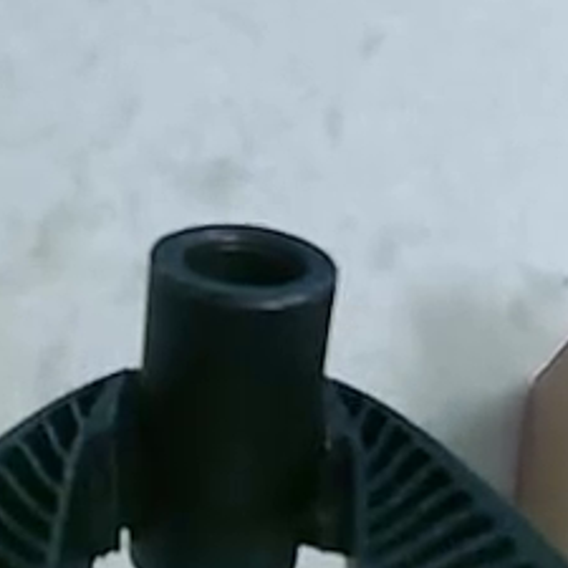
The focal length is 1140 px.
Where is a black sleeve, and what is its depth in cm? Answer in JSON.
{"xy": [241, 329], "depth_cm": 11.8}
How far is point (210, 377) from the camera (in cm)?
12.1
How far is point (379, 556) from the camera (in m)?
0.101
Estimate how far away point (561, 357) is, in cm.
23.9
